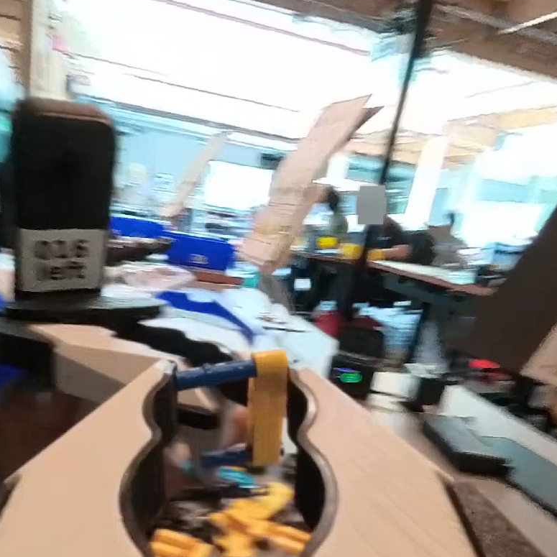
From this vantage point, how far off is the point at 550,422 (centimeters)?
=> Roughly 260.1 cm.
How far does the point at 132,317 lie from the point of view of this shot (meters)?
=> Roughly 0.248 m.
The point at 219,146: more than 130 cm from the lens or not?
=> Yes.
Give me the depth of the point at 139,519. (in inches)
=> Roughly 3.5 in.
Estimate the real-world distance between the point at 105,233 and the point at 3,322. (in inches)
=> Roughly 3.0 in.
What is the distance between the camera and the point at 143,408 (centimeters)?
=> Roughly 11.0 cm.
